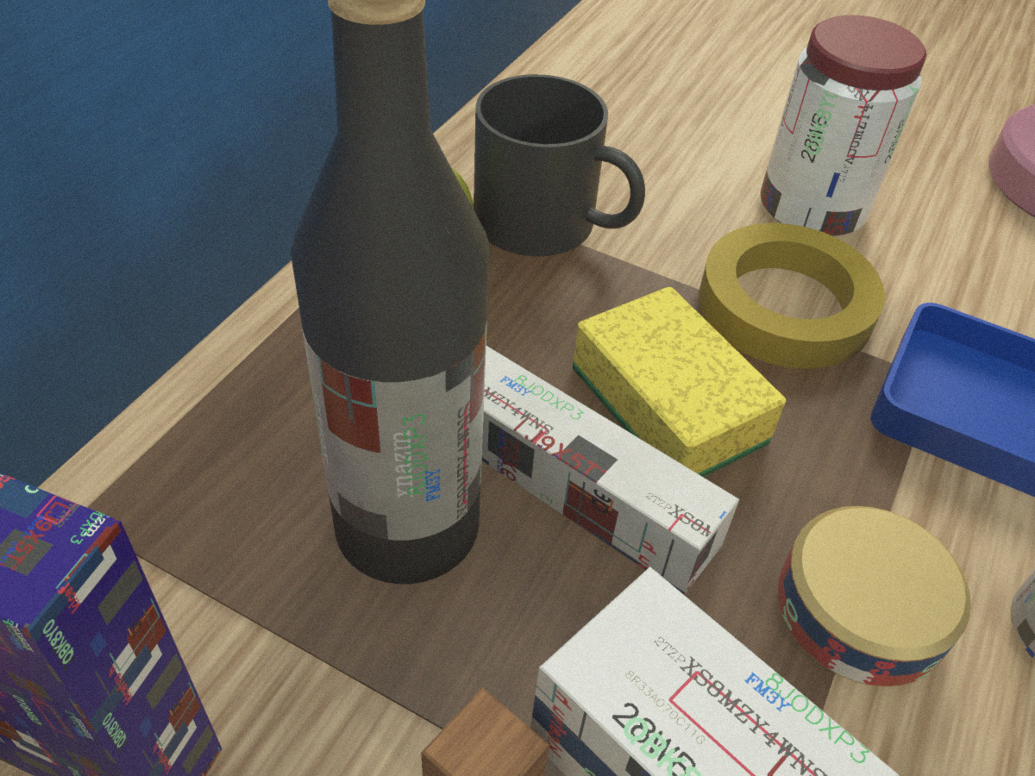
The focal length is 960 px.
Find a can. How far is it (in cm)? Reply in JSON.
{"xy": [873, 596], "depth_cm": 45.2}
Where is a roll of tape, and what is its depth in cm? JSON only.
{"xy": [776, 329], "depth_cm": 58.8}
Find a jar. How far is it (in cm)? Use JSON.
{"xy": [842, 122], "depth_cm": 62.1}
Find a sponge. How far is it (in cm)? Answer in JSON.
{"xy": [676, 382], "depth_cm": 53.3}
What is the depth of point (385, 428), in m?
0.393
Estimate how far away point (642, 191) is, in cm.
62.2
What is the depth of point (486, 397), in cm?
51.2
